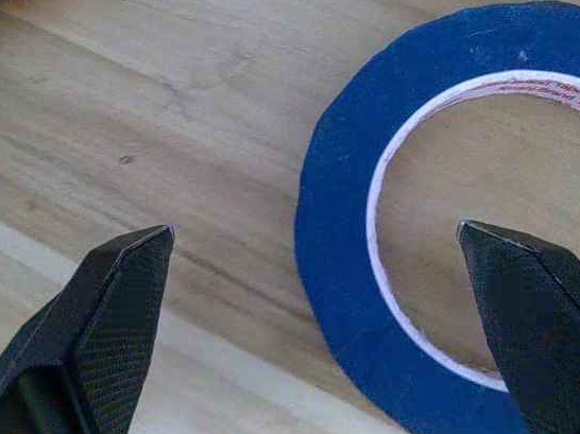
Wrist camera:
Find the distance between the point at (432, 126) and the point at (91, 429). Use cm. ~11.3 cm.
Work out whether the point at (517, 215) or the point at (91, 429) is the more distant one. The point at (517, 215).
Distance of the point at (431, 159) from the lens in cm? ~12.5 cm.
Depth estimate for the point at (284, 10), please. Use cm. ~13.3 cm.
